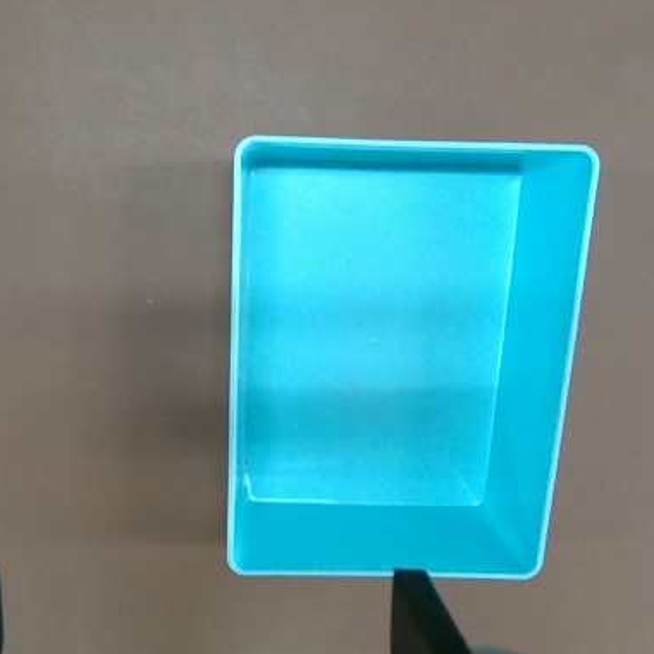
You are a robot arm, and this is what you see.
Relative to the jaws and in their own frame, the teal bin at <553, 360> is 9.3 in to the right, 0.4 in up and 12.5 in forward.
